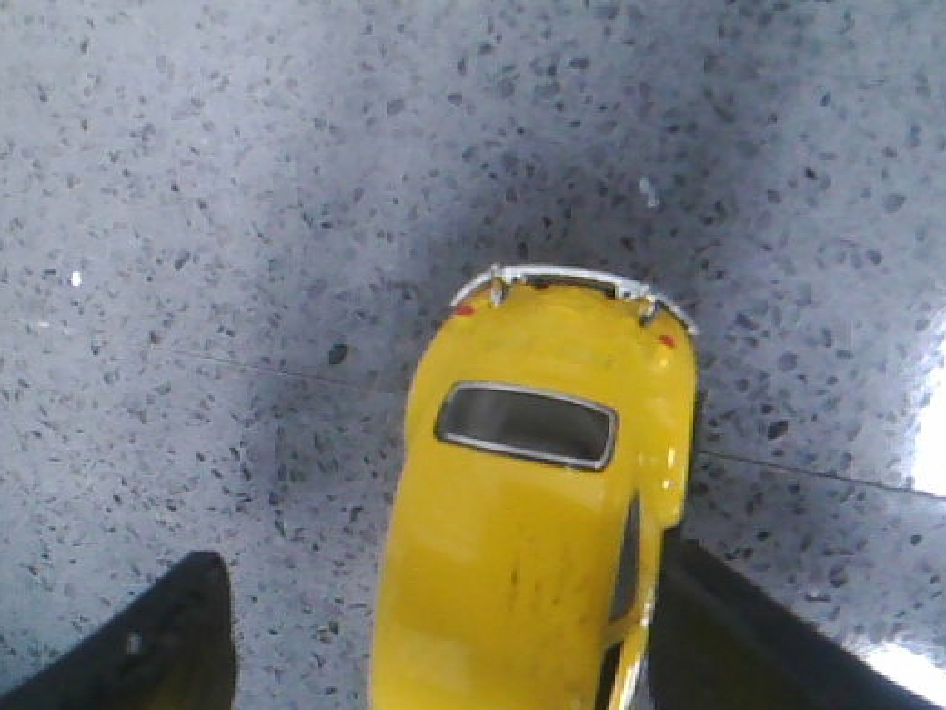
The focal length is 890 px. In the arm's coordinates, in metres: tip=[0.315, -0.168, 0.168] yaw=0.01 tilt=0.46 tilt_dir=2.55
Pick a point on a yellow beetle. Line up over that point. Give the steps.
Yellow beetle: pixel (528, 583)
Spot straight below the gripper: (452, 634)
Gap right in the image ≈ 0.010 m
Gap up in the image ≈ 0.008 m
Image right, in the arm's axes = (cos(yaw), sin(yaw)) = (cos(0.01), sin(0.01)) = (1.000, 0.010)
Image up, in the arm's axes = (-sin(yaw), cos(yaw)) = (-0.010, 1.000)
Move = gap right × image right + gap up × image up = 0.010 × (1.000, 0.010) + 0.008 × (-0.010, 1.000) = (0.010, 0.008) m
New position = tip + move = (0.315, -0.168) + (0.010, 0.008) = (0.325, -0.160) m
Length of the move = √(0.010² + 0.008²) = 0.013 m
Lined up before the move (within 0.02 m)? 0.013 < 0.02, so yes
